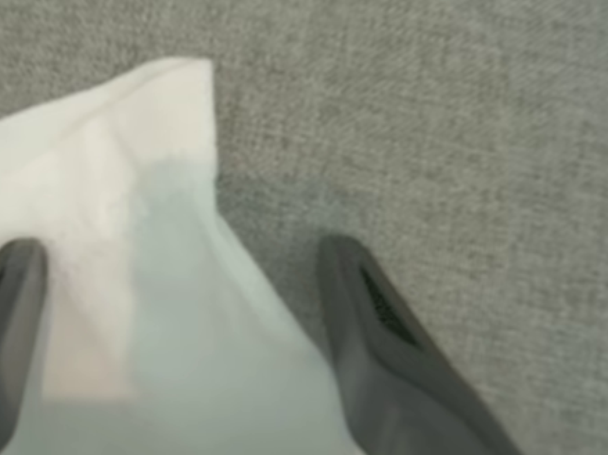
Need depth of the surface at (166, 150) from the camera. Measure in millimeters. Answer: around 102 millimeters
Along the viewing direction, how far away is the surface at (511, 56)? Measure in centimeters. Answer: around 12 centimeters
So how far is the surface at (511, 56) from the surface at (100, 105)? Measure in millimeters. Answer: around 69 millimeters
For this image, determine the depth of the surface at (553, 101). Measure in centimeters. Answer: around 12 centimeters
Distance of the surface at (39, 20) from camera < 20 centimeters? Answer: yes
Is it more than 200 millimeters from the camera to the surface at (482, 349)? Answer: no
